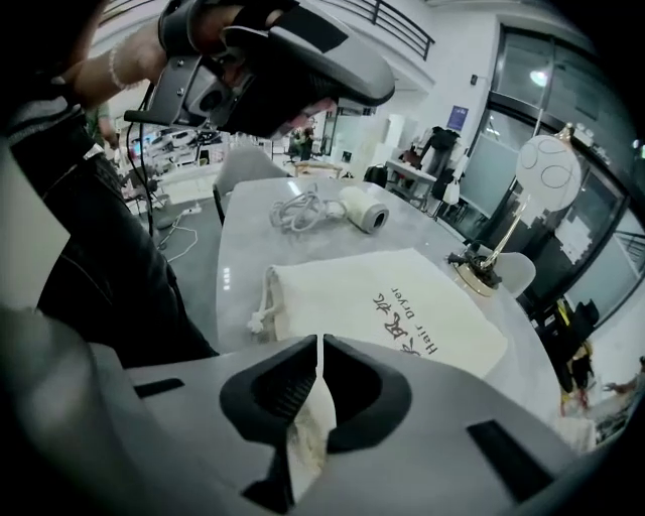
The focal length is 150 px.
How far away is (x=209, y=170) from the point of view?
1789mm

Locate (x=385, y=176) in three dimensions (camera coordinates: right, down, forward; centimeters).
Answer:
(89.9, -120.4, 188.9)

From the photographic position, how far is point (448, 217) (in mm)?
2395

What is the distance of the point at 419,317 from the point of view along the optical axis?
19.1 centimetres

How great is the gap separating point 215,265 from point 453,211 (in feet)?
12.35

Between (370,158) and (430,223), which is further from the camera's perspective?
(370,158)

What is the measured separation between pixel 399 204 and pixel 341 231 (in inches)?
14.76

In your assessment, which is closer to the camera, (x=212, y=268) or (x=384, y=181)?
(x=212, y=268)

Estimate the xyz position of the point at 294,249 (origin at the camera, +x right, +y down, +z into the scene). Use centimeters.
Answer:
(-4.6, -2.2, 25.9)

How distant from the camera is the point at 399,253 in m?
0.30

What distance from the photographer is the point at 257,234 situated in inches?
10.76

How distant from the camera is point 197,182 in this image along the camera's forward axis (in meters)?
1.88

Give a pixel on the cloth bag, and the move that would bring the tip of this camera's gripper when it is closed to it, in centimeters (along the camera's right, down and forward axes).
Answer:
[393,302], offset (11.1, 0.6, 9.9)

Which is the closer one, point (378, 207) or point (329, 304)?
point (329, 304)

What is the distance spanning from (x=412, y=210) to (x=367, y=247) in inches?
15.29

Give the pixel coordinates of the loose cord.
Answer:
[294,212]

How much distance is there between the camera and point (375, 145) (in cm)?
262.7

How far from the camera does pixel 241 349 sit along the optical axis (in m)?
0.14

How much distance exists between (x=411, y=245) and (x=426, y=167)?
2.59 m
